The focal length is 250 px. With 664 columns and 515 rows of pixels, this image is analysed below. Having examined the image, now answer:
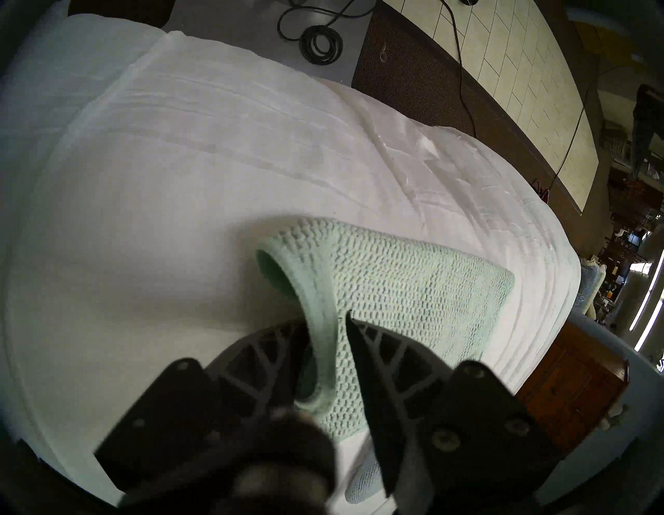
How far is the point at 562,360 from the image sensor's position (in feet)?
4.066

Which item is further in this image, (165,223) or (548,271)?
(548,271)

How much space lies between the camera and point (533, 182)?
1.801 metres

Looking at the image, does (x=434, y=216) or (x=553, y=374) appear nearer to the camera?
(x=434, y=216)

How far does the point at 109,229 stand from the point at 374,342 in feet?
0.340

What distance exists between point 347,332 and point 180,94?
0.501ft

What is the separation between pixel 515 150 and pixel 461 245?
182.2cm

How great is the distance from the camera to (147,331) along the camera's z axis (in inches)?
3.31

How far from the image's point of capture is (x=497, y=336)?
0.274m

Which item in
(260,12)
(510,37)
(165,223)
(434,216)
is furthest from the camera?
(510,37)

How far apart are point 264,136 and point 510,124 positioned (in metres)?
1.807

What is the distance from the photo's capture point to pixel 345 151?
18.2cm

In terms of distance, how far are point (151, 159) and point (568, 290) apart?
0.746 metres

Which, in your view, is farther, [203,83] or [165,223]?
[203,83]

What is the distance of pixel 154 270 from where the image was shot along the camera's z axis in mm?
86

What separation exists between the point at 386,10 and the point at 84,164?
107.1 cm

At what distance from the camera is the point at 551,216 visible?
1.625 ft

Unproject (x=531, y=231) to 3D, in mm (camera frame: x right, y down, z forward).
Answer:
(308, -32, 347)

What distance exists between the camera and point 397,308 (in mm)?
147

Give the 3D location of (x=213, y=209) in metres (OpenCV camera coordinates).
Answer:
(-0.047, -0.018, 0.101)

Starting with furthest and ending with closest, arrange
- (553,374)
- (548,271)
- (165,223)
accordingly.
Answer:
1. (553,374)
2. (548,271)
3. (165,223)

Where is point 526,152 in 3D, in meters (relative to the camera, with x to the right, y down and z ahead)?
(1.397, -0.704, 1.571)

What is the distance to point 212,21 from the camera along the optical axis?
1.640ft
